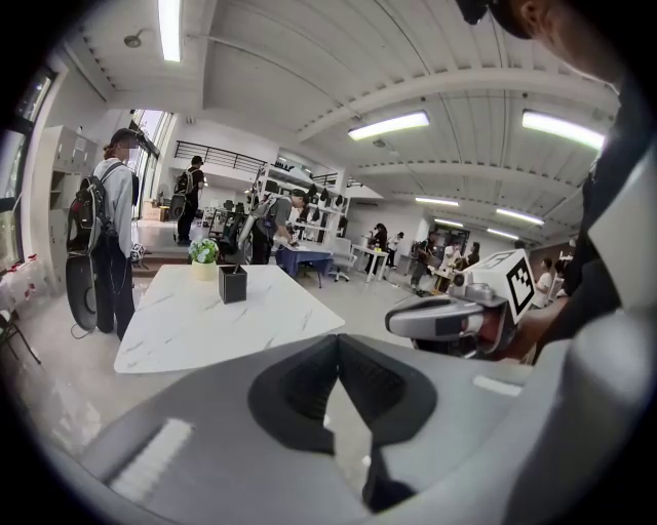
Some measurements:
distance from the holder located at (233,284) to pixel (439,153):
3.53 m.
